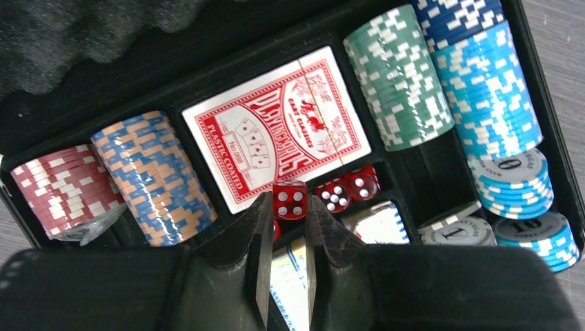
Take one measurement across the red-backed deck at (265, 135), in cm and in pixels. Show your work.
True size ≈ 8.9 cm
Edge pixels: (207, 162), (350, 98)
Size in the image = √((350 - 207)² + (162 - 98)²) = 157 px
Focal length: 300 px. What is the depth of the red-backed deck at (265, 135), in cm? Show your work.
Distance = focal length · true size / size in the image = 300 · 8.9 / 157 = 17.0 cm
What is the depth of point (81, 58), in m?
0.140
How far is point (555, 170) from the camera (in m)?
0.176
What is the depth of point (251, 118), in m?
0.167
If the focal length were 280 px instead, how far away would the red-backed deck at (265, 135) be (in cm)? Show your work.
Distance = focal length · true size / size in the image = 280 · 8.9 / 157 = 15.9 cm
